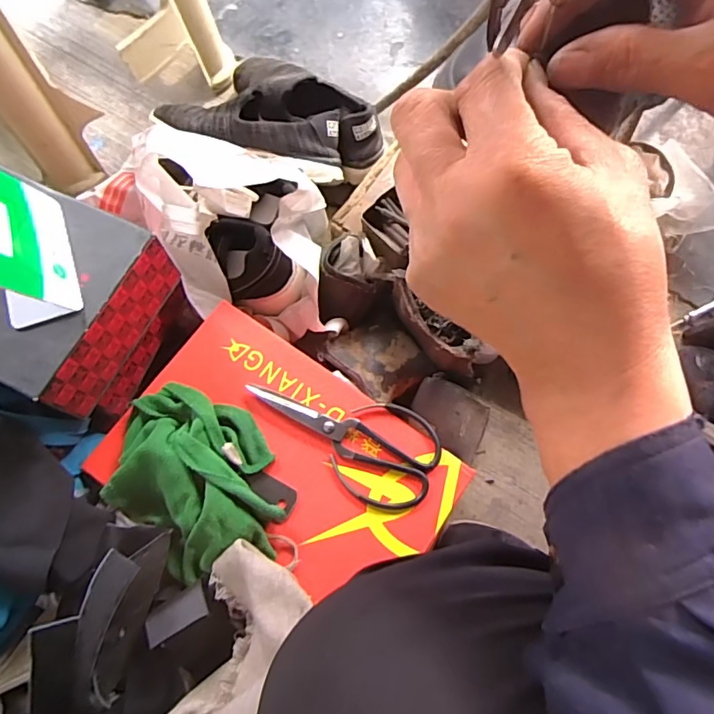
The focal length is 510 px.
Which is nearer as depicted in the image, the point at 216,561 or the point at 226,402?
the point at 216,561

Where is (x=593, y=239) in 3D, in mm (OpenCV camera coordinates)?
(80, -40, 174)

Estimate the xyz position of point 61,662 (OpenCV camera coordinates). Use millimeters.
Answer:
(-222, 230, 386)

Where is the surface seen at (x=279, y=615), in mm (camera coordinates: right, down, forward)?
(-59, 197, 391)

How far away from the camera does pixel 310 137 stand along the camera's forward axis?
0.651 meters

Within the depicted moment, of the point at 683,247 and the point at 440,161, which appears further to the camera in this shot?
the point at 683,247

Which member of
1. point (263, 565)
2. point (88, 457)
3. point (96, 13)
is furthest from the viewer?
point (96, 13)

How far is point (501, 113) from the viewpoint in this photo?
0.584 feet

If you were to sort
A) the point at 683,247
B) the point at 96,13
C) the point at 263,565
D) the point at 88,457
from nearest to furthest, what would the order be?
the point at 263,565 < the point at 88,457 < the point at 683,247 < the point at 96,13

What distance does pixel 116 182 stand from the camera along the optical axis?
1.936 ft

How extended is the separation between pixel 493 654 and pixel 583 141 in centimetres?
20.1

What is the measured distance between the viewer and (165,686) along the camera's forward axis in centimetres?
42.8

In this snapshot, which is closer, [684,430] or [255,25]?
[684,430]

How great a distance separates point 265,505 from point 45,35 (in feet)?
2.709

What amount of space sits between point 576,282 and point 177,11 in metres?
0.709

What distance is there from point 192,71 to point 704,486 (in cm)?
88.2

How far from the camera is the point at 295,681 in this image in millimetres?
213

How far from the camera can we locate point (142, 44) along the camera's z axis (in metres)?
0.646

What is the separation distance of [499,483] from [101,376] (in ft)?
1.469

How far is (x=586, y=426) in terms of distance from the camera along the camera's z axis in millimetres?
193

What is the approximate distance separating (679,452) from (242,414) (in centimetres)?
39.5

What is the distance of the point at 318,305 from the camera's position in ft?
1.964

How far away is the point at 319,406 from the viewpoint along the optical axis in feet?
1.692
